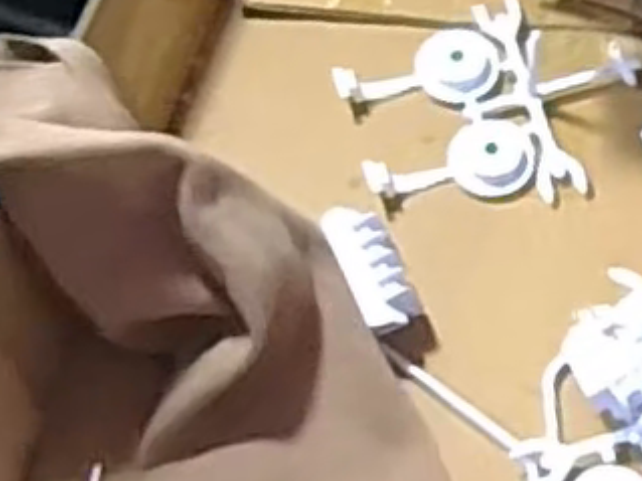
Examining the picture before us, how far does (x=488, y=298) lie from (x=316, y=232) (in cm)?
9.1

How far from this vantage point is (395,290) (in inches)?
23.42

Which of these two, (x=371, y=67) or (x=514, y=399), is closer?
(x=514, y=399)

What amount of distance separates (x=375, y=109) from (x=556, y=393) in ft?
0.582

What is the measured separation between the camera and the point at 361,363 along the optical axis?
610mm

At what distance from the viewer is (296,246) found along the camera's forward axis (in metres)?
0.592

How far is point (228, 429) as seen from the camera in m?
0.595

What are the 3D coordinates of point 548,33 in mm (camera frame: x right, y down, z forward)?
(120, -109, 683)

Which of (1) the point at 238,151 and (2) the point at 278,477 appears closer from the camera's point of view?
(2) the point at 278,477

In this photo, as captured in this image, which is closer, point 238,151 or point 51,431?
point 51,431

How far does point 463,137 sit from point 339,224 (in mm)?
91

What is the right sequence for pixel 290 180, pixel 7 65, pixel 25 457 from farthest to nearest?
pixel 290 180, pixel 25 457, pixel 7 65

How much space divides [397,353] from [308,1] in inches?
7.95

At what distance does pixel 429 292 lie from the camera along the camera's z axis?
2.078 ft

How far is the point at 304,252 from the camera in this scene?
602 mm

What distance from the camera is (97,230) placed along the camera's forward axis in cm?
53.0

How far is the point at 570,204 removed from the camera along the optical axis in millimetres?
644

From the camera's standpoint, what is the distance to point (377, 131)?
67.1cm

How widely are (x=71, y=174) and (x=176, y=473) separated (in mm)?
155

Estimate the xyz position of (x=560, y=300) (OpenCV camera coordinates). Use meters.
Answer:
(0.116, 0.029, 0.627)

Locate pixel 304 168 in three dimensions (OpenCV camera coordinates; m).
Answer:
(-0.008, -0.037, 0.669)

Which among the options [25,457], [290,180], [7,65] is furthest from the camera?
[290,180]

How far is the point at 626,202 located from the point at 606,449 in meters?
0.131
